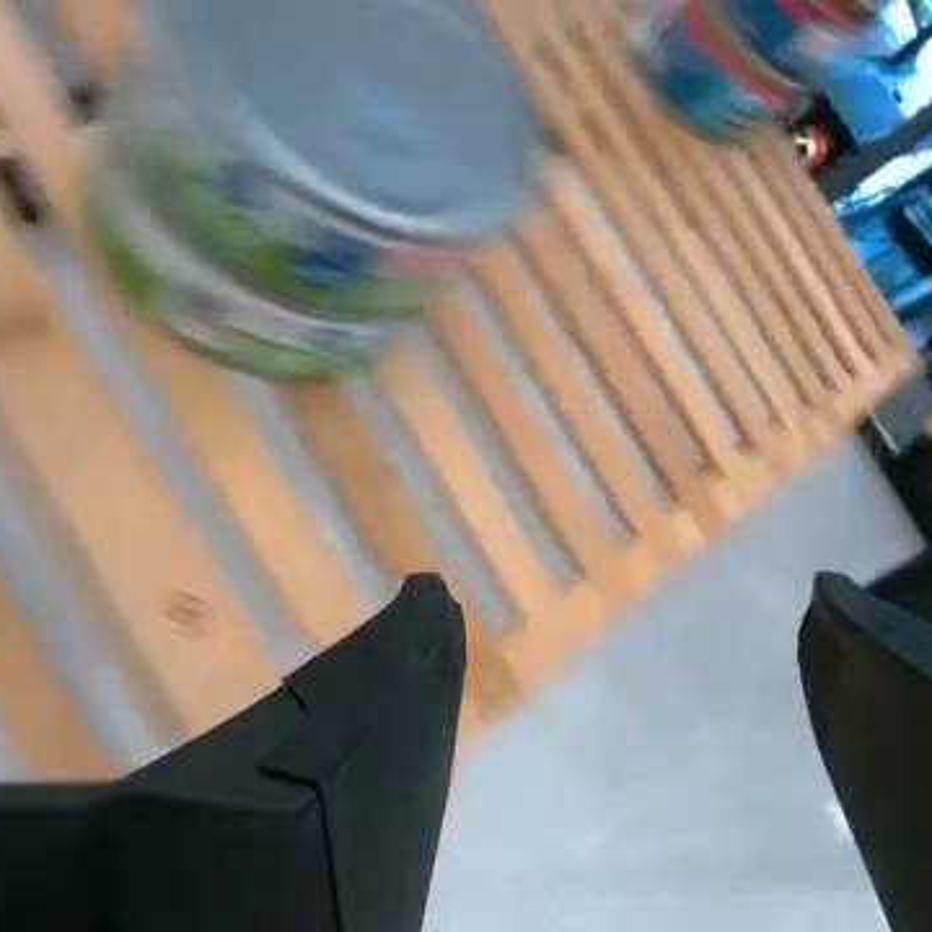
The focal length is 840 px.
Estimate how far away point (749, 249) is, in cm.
36.9
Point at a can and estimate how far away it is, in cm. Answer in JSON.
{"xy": [322, 125], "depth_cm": 15.5}
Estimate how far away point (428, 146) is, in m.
0.164
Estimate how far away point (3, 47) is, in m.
0.189
